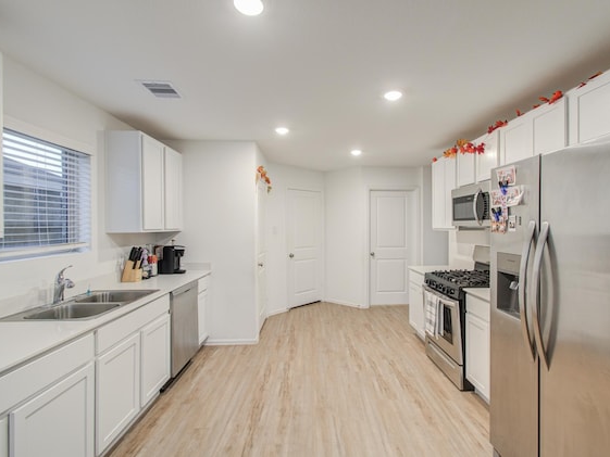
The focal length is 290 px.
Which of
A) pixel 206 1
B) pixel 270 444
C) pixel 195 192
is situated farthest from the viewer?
pixel 195 192

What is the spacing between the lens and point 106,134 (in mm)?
2747

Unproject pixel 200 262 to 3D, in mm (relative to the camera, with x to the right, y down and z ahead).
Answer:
(-1249, 410, 3579)

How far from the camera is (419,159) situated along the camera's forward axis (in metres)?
4.45

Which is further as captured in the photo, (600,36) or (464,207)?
(464,207)

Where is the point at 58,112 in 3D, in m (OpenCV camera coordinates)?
(-1.83, -0.87, 2.27)

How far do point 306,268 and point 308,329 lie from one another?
55.9 inches

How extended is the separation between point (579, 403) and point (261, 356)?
275 cm

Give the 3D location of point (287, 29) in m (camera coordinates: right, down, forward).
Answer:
(-0.09, -1.04, 1.52)

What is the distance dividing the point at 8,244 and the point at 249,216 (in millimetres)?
2042

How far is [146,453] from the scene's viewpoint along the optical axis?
1912 millimetres

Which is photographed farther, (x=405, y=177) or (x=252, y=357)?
(x=405, y=177)

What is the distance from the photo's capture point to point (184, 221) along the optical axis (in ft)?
11.7

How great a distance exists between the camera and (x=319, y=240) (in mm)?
5496

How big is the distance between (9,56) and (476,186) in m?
3.56

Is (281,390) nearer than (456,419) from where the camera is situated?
No

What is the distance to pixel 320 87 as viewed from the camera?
214cm

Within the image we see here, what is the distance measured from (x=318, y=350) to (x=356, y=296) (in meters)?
1.89

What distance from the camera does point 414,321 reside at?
3685mm

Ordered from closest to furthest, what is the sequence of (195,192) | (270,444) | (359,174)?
1. (270,444)
2. (195,192)
3. (359,174)

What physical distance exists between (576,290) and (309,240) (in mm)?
4347

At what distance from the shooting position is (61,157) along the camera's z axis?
2370mm

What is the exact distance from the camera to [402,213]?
17.0ft
